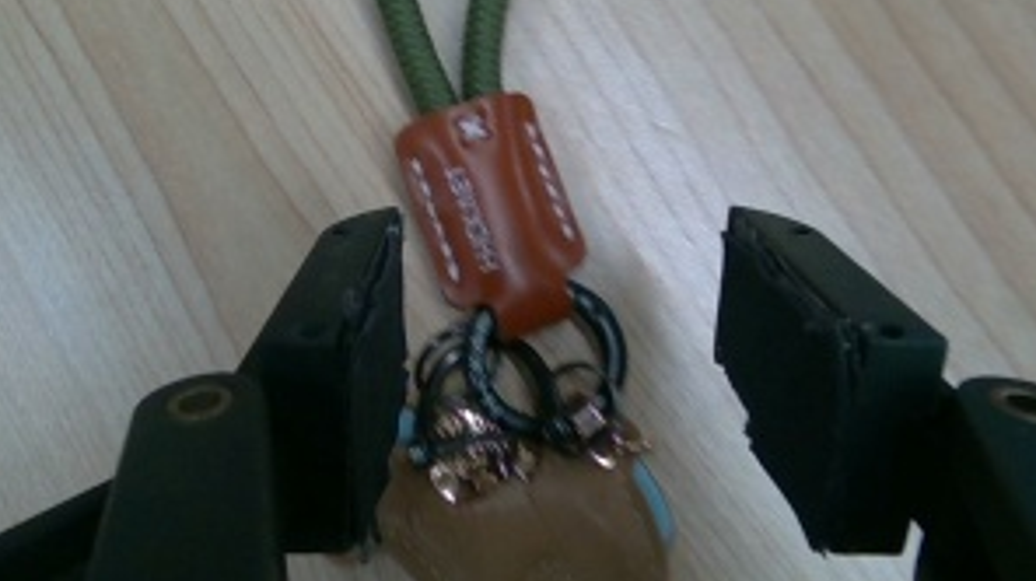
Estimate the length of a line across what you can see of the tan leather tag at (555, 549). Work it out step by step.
Actual size: about 4.7 cm
Edges: (386, 549), (670, 549)
Size in pixels = 670 - 386 = 284 px
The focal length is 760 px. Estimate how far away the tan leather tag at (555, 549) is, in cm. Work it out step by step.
Distance = focal length * actual size / size in pixels = 760 * 4.7 / 284 = 12.6 cm
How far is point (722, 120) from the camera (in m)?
0.139
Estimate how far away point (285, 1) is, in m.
0.142
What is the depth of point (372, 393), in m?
0.079
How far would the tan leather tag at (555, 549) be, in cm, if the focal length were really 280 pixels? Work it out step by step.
Distance = focal length * actual size / size in pixels = 280 * 4.7 / 284 = 4.6 cm
